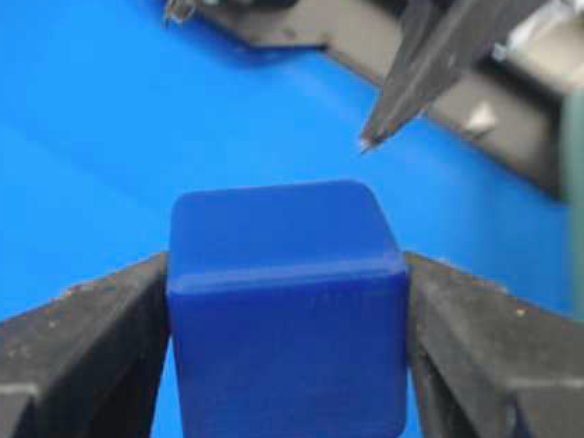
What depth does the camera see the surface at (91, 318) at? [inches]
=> 4.6 in or so.
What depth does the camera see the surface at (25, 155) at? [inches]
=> 20.6 in or so.
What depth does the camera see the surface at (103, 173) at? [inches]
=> 21.6 in or so.
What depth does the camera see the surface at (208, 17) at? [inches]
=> 26.3 in or so.
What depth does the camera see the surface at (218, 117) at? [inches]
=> 25.0 in or so.
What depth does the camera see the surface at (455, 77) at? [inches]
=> 10.3 in or so.
